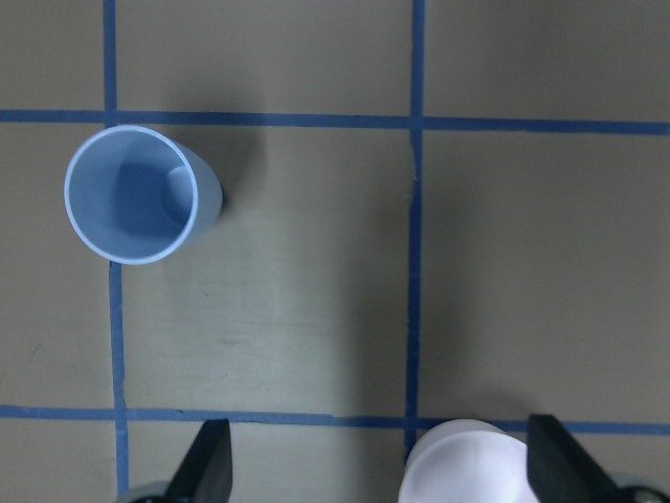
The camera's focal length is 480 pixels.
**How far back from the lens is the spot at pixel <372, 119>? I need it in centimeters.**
32.5 centimeters

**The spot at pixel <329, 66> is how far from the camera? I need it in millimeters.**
324 millimeters

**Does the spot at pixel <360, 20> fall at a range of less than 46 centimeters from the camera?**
yep

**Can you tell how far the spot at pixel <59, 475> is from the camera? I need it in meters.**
0.360 meters

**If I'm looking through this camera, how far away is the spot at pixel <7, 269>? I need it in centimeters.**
34.6 centimeters

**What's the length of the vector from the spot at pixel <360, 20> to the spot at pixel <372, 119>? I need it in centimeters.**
6.6 centimeters

